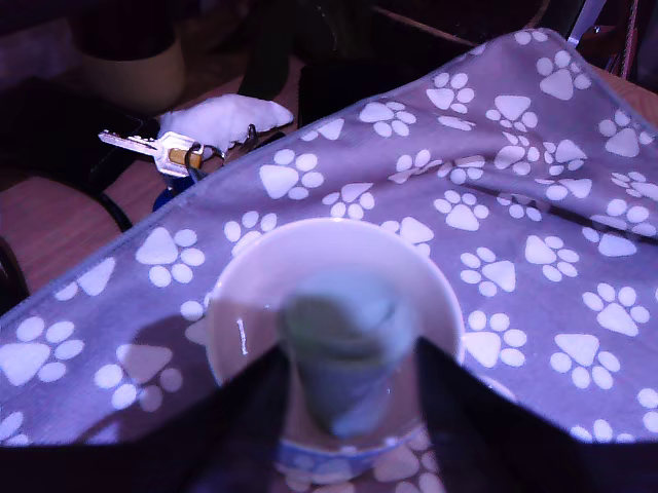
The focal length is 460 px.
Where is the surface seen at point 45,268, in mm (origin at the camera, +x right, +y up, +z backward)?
(-147, -9, -240)

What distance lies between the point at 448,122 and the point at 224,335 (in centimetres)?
19.6

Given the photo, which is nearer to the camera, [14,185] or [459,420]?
[459,420]

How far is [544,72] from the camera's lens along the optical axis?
0.305 metres

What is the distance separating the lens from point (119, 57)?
282 millimetres

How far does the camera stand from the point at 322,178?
25.0 cm

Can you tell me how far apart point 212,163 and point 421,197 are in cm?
13.2

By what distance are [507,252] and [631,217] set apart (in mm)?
70

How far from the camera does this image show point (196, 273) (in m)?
0.240

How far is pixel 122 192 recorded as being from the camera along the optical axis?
27.5 centimetres

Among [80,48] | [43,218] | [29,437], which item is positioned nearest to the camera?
[29,437]

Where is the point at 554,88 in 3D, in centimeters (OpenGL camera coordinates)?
(14.6, 10.6, -30.6)

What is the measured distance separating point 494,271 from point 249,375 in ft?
0.625

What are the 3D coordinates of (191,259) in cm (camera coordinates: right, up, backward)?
(-7.3, -0.5, -24.1)

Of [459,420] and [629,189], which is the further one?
[629,189]

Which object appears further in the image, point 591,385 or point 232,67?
point 232,67

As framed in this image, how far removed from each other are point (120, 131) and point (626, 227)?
302 mm

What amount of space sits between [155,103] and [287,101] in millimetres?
90

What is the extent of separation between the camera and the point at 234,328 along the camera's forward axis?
0.153m

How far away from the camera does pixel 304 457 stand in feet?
0.439

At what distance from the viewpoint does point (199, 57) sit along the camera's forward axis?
0.358m

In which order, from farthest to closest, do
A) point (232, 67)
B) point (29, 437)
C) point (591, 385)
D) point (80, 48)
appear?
point (232, 67) > point (80, 48) > point (591, 385) > point (29, 437)

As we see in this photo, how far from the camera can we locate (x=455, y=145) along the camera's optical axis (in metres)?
0.273
